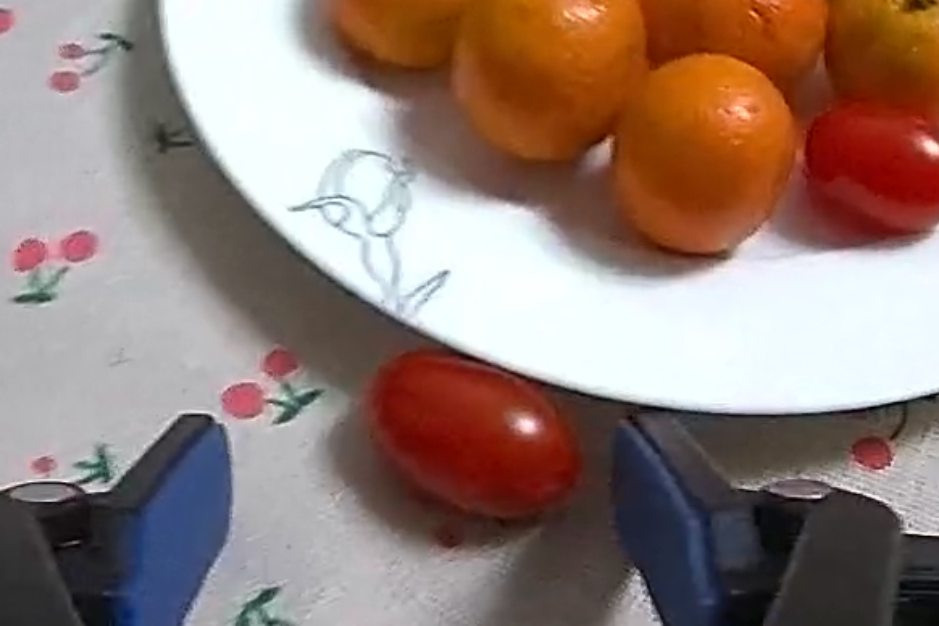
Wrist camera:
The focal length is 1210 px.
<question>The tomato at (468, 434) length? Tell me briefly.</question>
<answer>It measures roughly 3.1 cm.</answer>
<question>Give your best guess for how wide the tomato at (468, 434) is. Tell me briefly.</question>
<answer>Roughly 2.0 cm.</answer>
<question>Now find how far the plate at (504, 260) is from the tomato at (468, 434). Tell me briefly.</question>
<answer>It's about 3.2 cm.</answer>
